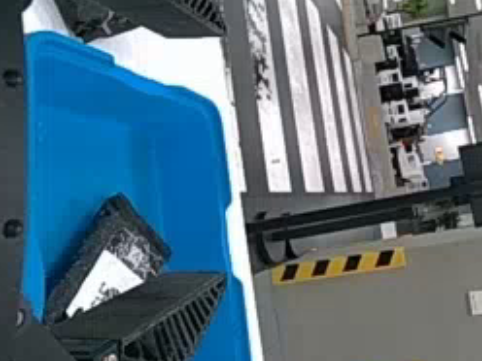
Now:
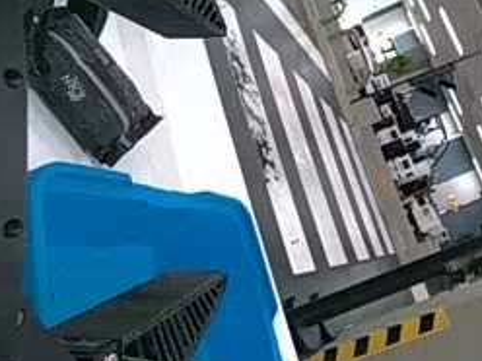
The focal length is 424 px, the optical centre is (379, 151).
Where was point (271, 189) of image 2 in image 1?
[260, 106]
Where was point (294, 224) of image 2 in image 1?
[278, 144]
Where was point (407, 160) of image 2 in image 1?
[402, 105]
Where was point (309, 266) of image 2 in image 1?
[286, 187]
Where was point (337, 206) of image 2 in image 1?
[324, 136]
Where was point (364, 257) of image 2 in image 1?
[341, 189]
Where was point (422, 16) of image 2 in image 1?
out of view
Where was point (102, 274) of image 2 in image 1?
[80, 139]
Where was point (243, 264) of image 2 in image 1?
[207, 158]
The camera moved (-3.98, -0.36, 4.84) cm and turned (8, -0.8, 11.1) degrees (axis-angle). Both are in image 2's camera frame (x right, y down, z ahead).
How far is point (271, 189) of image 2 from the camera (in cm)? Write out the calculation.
Match in image 1: (260, 106)
Lens distortion: small
Without the rotation = (260, 106) rotated by (-8, 0.8, -11.1) degrees = (266, 188)
Parallax in x = 266 - 271 = -5 px, too small to triangulate
Depth by eye ~ 272.3 cm
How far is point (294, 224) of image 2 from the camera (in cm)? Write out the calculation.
Match in image 1: (278, 144)
Lens distortion: small
Without the rotation = (278, 144) rotated by (-8, 0.8, -11.1) degrees = (289, 222)
Parallax in x = 289 - 294 = -5 px, too small to triangulate
Depth by eye ~ 290.4 cm
